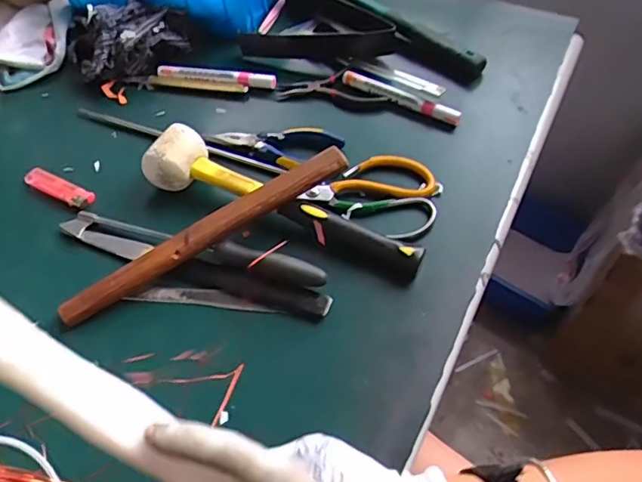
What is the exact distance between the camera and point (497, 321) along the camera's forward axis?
51.13 inches

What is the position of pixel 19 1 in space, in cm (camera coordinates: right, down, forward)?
(-41.3, -32.8, 75.2)

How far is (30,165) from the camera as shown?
1.931 feet

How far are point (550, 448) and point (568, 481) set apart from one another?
2.967 feet

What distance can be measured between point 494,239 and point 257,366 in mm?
243

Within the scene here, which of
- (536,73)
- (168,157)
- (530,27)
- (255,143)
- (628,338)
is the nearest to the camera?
(168,157)

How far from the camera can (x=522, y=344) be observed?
1.280 metres

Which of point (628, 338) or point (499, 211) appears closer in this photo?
point (499, 211)

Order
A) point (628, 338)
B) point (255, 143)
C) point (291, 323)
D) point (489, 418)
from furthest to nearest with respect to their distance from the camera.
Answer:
point (489, 418), point (628, 338), point (255, 143), point (291, 323)

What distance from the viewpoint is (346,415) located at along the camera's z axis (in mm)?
423

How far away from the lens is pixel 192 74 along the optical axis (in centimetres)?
64.3

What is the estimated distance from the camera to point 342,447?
338mm

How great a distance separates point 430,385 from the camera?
42.8 centimetres

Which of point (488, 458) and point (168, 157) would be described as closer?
point (168, 157)

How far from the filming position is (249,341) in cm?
45.8

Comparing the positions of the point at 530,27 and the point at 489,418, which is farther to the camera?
the point at 489,418

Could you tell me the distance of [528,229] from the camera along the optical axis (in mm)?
1429

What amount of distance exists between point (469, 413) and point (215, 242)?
902mm

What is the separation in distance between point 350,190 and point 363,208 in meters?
0.025

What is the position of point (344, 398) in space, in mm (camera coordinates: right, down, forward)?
(19, 124, 433)

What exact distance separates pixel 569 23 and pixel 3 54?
67.9 cm

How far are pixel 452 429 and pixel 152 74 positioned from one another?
954 mm

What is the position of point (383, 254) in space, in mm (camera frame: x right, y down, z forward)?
(55, 12, 482)
